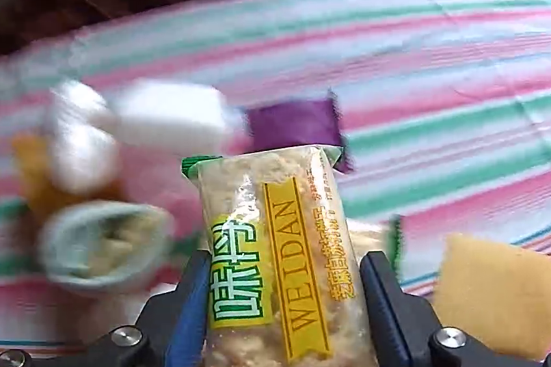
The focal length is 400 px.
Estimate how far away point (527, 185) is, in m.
0.233
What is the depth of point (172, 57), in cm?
32.8
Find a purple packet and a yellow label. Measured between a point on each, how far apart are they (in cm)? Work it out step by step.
Purple packet: pixel (297, 120), depth ≈ 24.1 cm
Yellow label: pixel (304, 329), depth ≈ 9.7 cm
Difference across the image ≈ 6.6 cm
Depth difference = 24.1 − 9.7 = 14.4 cm
Total distance = √(difference across the image² + depth difference²) = √(6.6² + 14.4²) = 15.8 cm
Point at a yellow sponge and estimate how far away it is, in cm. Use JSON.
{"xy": [496, 291], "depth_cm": 15.9}
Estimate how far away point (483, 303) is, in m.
0.156
